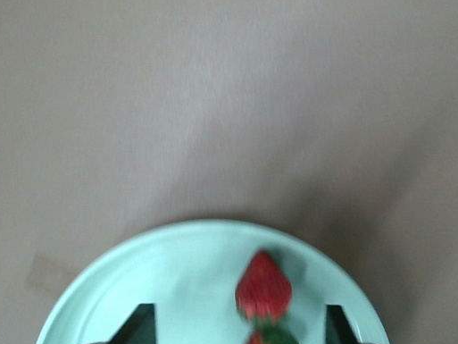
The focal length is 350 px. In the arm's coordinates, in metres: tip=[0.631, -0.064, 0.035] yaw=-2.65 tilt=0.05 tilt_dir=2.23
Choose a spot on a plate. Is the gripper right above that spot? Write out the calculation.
Plate: at (109, 281)
Spot straight below the gripper: (242, 304)
Error right in the picture ≈ -0.075 m
Error up in the picture ≈ 0.007 m
Picture right, in the arm's axes = (cos(yaw), sin(yaw)) = (cos(-2.65), sin(-2.65)) = (-0.882, -0.472)
Picture up, in the arm's axes = (-sin(yaw), cos(yaw)) = (0.472, -0.882)
Move = error right × picture right + error up × picture up = -0.075 × (-0.882, -0.472) + 0.007 × (0.472, -0.882) = (0.069, 0.029) m
New position = tip + move = (0.631, -0.064) + (0.069, 0.029) = (0.700, -0.035) m
Distance to move = √(0.069² + 0.029²) = 0.075 m
Lined up (within 0.02 m)? 0.075 ≥ 0.02, so no
